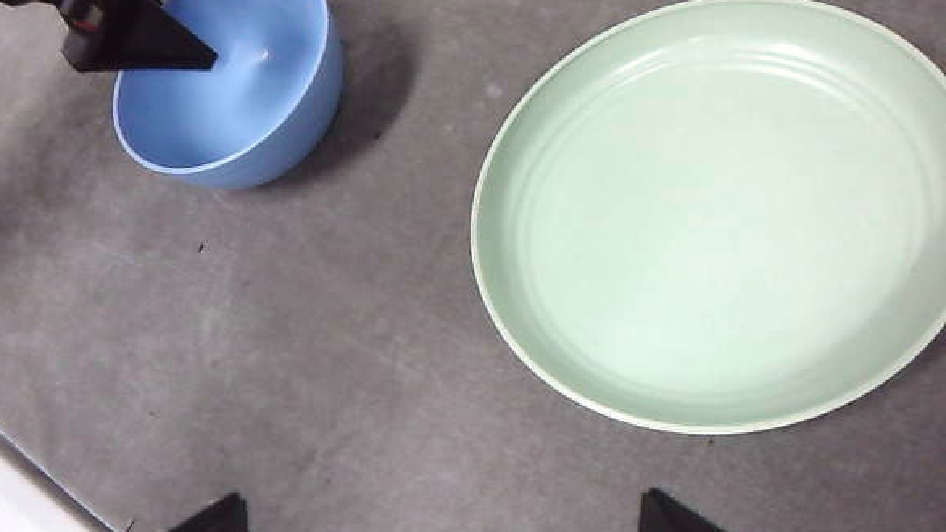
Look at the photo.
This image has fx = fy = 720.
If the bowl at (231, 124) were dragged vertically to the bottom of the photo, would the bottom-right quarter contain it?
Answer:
no
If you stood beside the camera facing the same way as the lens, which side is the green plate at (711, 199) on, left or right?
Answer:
right
